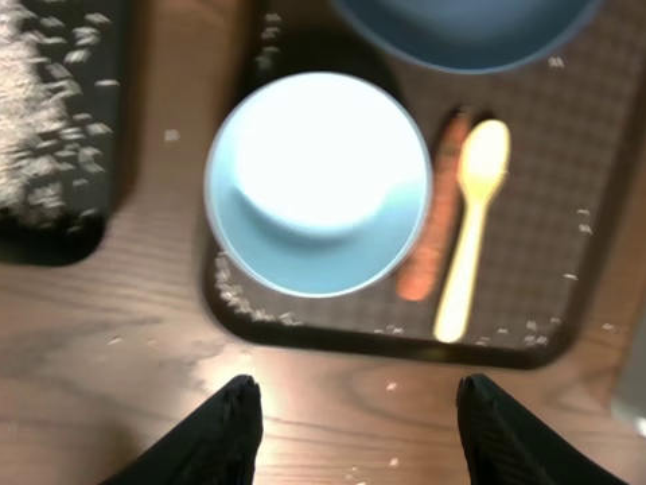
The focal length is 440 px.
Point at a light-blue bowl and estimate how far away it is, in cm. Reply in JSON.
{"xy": [318, 220], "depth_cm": 28.2}
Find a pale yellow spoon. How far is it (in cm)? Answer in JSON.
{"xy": [485, 150], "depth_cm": 29.1}
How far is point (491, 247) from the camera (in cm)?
32.3
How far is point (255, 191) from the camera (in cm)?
26.7
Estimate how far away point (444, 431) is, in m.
0.352
